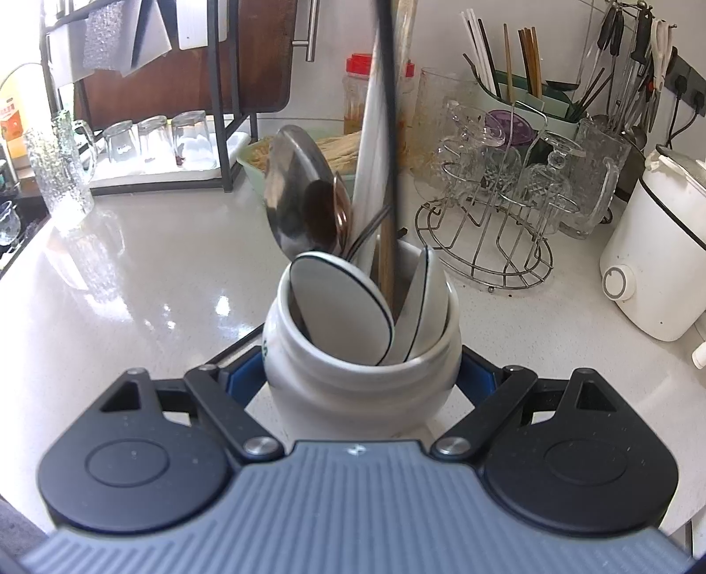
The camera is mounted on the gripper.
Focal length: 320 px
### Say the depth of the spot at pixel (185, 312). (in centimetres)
25.1 centimetres.

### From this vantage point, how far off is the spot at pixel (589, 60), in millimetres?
358 millimetres.

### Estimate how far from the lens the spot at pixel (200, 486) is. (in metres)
0.040 metres.

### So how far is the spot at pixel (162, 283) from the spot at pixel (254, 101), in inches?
10.8 inches.

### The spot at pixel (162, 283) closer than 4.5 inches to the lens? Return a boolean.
False

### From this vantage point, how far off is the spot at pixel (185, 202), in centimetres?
36.9 centimetres.

